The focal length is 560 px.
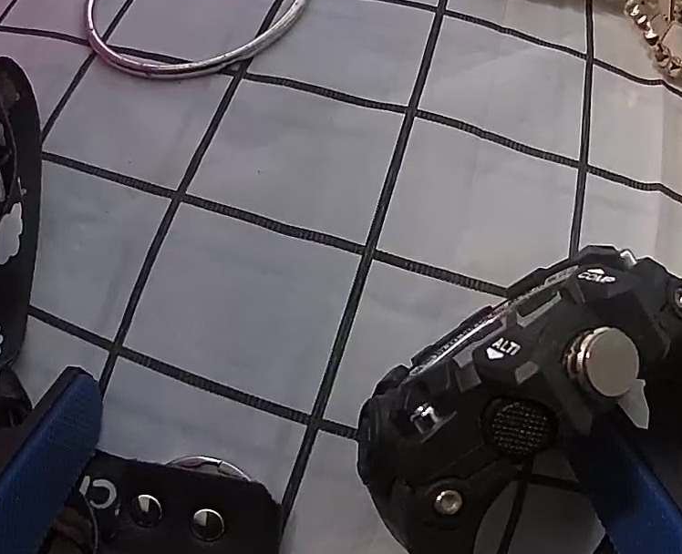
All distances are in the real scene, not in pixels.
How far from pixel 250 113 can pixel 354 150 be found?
0.094ft

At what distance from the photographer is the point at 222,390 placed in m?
0.117

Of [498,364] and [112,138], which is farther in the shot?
[112,138]

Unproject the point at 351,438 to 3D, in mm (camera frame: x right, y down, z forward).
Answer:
(2, 34, 114)

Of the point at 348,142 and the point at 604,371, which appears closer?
the point at 604,371

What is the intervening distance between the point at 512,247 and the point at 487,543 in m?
0.068

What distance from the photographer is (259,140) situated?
0.444 feet

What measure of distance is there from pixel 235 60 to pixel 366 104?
3.8 cm

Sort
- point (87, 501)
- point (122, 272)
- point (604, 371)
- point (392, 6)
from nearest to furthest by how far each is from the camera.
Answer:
point (604, 371)
point (87, 501)
point (122, 272)
point (392, 6)

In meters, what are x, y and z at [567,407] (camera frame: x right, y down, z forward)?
(0.034, 0.020, 0.078)

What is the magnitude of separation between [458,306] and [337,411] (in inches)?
1.37

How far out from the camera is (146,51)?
5.69 inches

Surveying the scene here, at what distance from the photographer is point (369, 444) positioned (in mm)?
93

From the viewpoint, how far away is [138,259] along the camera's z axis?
0.411 ft

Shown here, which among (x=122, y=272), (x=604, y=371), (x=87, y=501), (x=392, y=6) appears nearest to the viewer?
(x=604, y=371)

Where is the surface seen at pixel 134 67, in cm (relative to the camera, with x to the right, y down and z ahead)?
(-5.8, -5.7, 14.1)

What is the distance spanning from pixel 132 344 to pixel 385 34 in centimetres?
10.6

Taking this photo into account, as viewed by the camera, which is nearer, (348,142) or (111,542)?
(111,542)

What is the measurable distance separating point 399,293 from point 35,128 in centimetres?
10.2

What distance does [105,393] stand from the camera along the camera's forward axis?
11.6 centimetres

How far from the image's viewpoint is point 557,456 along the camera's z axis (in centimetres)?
11.3

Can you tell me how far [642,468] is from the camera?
78 mm

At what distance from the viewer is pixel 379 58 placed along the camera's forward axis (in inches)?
5.66
